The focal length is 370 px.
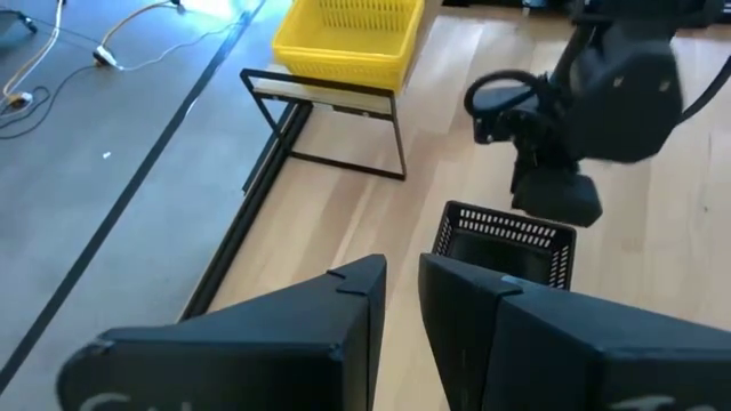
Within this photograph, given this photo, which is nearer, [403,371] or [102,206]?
[403,371]

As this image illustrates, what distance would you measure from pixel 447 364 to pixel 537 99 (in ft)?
0.98

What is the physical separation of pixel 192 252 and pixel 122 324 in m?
0.38

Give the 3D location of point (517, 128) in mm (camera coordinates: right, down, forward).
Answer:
(132, -71, 328)

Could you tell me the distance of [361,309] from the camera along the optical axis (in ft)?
0.20

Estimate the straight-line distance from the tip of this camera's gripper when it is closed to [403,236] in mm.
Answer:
418

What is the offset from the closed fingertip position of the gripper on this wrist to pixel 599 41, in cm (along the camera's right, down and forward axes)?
(15.0, -13.5, 14.6)

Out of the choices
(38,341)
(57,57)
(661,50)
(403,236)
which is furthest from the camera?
(57,57)

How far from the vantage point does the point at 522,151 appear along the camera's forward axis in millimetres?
342

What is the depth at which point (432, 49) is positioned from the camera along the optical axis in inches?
26.71

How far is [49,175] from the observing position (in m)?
1.94

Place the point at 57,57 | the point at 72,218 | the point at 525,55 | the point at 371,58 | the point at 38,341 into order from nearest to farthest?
the point at 371,58 → the point at 525,55 → the point at 38,341 → the point at 72,218 → the point at 57,57

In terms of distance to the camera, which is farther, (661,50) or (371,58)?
(371,58)

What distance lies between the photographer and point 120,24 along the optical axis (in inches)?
98.26

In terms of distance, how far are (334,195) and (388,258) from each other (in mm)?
135

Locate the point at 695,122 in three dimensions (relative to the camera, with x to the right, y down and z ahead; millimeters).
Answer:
(469, -123, 528)

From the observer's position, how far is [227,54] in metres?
2.16

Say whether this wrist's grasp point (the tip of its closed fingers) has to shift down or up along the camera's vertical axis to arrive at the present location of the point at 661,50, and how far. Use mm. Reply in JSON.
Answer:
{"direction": "up", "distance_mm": 110}

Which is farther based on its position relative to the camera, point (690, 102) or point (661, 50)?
point (690, 102)

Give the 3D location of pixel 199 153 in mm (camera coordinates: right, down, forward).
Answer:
(-840, -270, 1826)

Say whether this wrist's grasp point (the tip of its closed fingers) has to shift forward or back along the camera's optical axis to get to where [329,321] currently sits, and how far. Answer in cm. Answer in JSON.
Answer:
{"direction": "back", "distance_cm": 5.8}

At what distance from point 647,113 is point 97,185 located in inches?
88.01

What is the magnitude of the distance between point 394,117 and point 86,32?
307.8 cm

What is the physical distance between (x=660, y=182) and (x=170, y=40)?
105.03 inches

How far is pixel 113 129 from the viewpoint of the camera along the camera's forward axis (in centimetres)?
202.2

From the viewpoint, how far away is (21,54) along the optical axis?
252.1cm

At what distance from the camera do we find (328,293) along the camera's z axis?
68 millimetres
